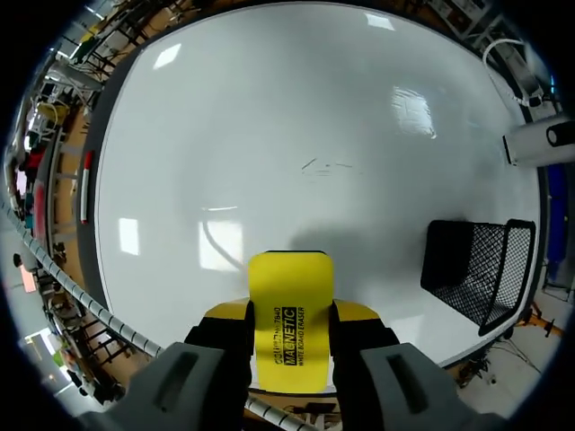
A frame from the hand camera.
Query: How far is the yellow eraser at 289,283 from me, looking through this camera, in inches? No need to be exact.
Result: 4
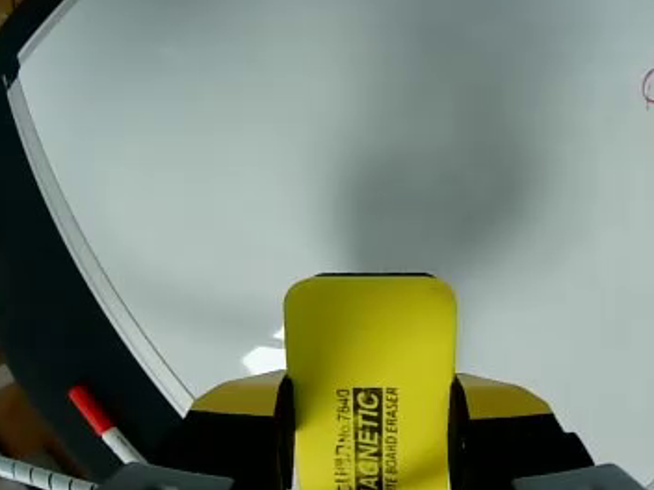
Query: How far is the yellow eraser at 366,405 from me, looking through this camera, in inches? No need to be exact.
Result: 4
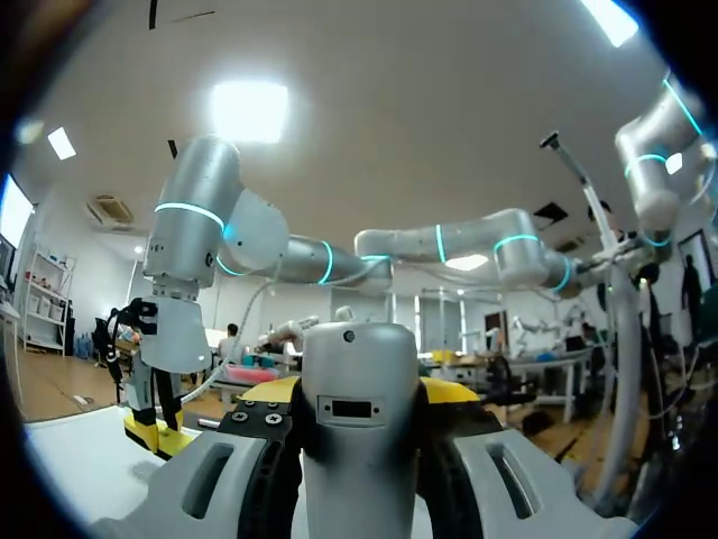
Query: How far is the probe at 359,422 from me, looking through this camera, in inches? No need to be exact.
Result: 3
